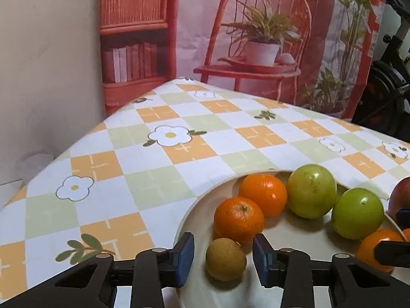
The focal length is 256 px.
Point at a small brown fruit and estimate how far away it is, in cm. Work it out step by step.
Location: (226, 259)
Edges: (226, 237), (226, 281)
Size in pixels = 281 - 237 = 44 px
Actual size ≈ 2.9 cm
Depth = focal length · actual size / size in pixels = 256 · 2.9 / 44 = 16.9 cm
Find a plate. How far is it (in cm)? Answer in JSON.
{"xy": [199, 221], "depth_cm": 18.8}
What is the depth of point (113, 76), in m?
0.623
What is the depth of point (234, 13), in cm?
66.9
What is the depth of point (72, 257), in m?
0.165
